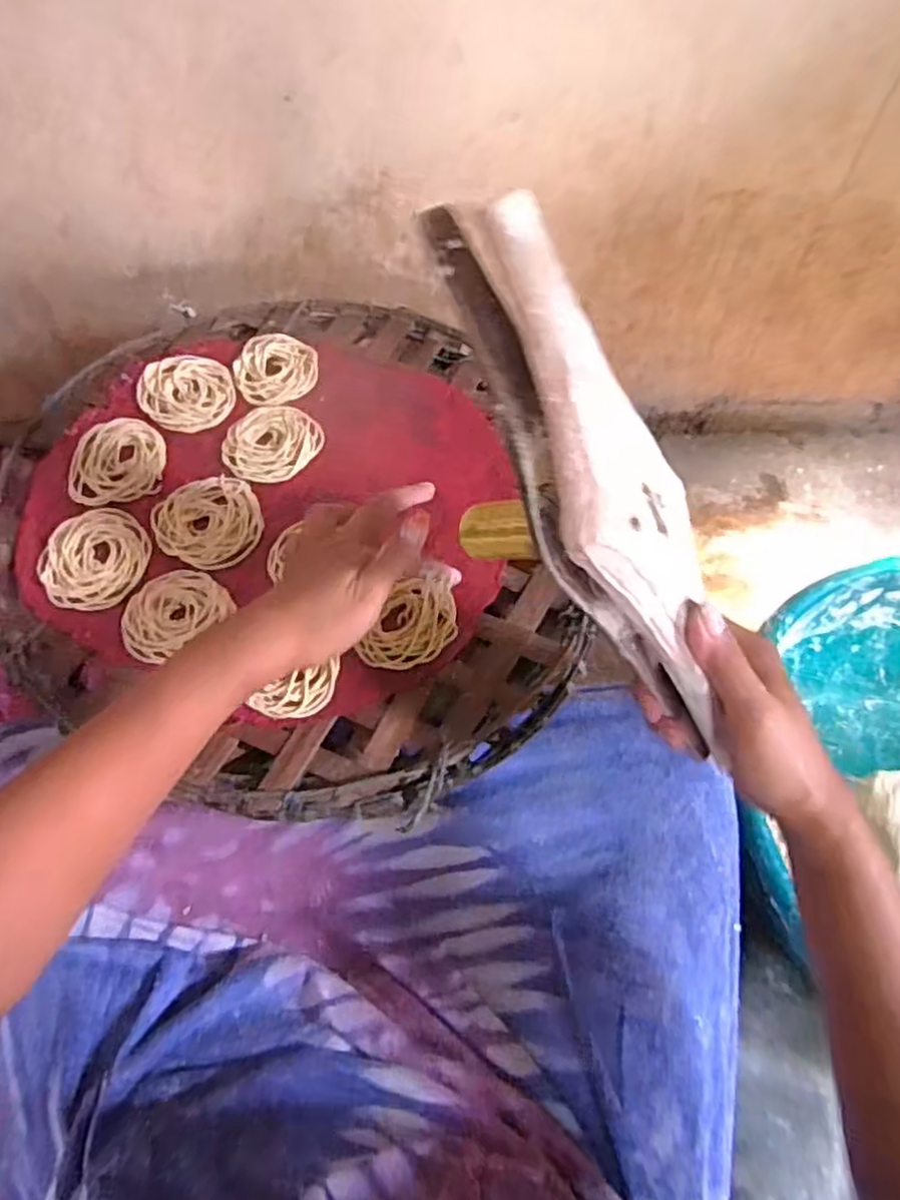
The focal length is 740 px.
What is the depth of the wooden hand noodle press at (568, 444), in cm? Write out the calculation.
Endpoints: (510, 192), (720, 764)
Physical size ≈ 29.1 cm
Size in pixels = sqrt((720 - 510)^2 + (764 - 192)^2) = 609 px
Depth = focal length * physical size / size in pixels = 740 * 29.1 / 609 = 35.4 cm
